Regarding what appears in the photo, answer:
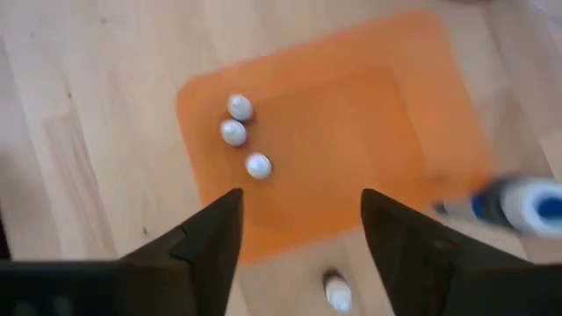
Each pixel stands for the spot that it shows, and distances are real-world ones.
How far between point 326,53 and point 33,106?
0.893 ft

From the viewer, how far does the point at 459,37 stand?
0.25 m

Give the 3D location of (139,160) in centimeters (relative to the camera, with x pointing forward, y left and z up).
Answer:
(25.2, 12.6, -0.1)

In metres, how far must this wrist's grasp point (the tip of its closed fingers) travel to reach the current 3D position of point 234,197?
0.03

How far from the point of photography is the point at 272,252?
242 millimetres

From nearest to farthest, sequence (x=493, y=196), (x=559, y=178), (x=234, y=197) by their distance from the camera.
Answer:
(x=234, y=197)
(x=493, y=196)
(x=559, y=178)

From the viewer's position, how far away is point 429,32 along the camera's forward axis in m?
0.25

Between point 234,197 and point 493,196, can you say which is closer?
point 234,197

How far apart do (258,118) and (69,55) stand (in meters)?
0.19

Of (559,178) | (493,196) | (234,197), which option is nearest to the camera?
(234,197)

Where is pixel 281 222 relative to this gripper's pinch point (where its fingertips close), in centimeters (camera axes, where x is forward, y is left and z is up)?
(13.5, 1.0, -3.6)

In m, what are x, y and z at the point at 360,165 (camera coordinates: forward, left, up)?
(0.245, -0.069, -0.006)

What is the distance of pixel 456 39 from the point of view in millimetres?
251

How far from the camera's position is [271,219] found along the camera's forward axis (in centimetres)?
24.4

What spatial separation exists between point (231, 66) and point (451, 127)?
0.659ft

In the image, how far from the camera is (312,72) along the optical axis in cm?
25.2

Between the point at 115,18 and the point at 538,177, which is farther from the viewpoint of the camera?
the point at 115,18

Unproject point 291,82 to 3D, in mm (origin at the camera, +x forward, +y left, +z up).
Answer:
(252, -10, 67)

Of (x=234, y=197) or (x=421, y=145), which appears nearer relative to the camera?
(x=234, y=197)

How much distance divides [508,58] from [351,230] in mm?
205

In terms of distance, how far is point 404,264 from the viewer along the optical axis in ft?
0.25

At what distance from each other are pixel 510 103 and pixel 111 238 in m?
0.37

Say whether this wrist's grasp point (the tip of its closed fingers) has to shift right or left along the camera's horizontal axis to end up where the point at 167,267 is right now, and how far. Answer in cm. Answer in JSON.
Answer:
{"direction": "left", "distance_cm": 3.0}

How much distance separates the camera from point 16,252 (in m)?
0.25

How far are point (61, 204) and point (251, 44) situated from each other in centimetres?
22.2

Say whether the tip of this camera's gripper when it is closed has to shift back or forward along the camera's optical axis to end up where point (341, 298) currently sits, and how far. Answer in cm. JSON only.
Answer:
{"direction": "forward", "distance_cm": 8.6}

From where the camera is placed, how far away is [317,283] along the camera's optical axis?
23.9cm
